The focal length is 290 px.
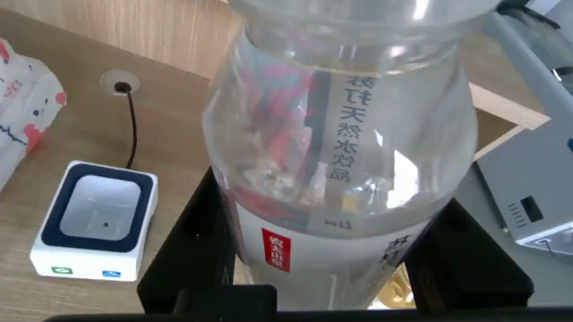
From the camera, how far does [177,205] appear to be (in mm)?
394

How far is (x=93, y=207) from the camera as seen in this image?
1.004ft

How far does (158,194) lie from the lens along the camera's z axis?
0.391 metres

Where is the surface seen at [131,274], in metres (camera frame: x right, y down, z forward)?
(-0.170, 0.125, 0.315)

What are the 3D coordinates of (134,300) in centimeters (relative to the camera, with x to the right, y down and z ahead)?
(-16.6, 15.5, 31.6)

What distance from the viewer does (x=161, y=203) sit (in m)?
0.387

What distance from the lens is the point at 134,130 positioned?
1.398 ft

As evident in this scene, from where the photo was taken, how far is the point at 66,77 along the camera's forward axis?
433mm

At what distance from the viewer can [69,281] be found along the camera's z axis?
303 mm

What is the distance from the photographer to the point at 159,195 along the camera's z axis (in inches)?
15.43

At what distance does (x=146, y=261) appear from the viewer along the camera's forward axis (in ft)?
1.115
